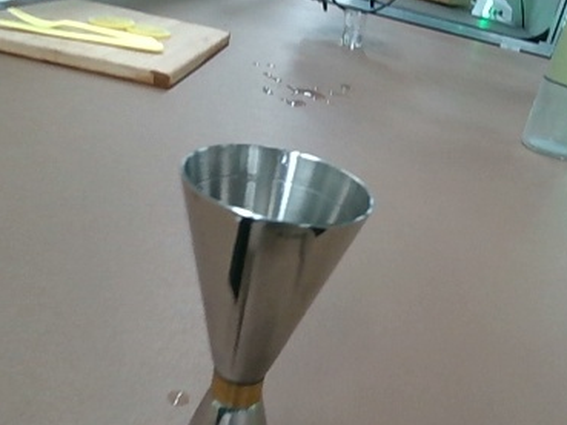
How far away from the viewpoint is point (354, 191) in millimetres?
155

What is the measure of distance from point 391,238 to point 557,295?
114mm

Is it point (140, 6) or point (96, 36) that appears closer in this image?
point (96, 36)

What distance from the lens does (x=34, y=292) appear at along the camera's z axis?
280 mm

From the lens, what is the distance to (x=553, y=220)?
1.639 ft

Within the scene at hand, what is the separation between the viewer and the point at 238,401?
17.5 cm

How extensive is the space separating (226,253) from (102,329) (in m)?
0.153

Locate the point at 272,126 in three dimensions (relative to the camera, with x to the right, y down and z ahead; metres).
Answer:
(-0.010, -0.083, 0.582)

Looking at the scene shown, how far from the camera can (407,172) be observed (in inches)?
21.10

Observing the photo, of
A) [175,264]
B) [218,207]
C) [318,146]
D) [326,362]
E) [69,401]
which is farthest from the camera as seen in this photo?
[318,146]

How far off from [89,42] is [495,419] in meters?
0.584

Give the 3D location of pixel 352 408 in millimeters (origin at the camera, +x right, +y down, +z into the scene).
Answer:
(29, 83, 245)

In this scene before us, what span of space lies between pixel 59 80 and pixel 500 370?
1.584 ft

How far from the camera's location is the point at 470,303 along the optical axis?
0.343m

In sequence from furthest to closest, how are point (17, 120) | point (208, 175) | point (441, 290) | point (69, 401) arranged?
point (17, 120) > point (441, 290) > point (69, 401) > point (208, 175)

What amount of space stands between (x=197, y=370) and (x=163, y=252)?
0.324 ft

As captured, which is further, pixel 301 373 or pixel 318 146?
pixel 318 146

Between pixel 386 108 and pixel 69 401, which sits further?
pixel 386 108

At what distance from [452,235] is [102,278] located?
24.9 centimetres

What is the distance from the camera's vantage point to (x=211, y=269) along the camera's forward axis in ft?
0.458

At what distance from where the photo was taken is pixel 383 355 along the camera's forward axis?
0.283 metres

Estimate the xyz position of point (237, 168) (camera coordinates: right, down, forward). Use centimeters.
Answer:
(-1.2, -1.2, 16.2)

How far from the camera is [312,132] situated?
591 millimetres
